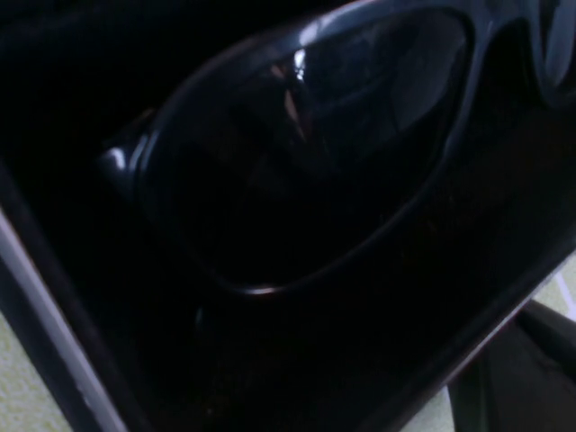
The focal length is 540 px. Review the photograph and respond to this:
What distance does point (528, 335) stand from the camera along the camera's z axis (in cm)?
9.4

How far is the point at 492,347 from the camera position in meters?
0.09

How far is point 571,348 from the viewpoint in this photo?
8.9cm

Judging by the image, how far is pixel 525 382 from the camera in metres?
0.08

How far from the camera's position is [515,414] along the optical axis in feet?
0.23

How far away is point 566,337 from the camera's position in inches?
3.62

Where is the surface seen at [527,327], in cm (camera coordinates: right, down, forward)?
(4.3, 1.8, 9.6)

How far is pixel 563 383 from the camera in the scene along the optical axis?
8.1cm

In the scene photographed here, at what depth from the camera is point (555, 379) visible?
82 mm

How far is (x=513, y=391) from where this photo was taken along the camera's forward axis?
0.08 m
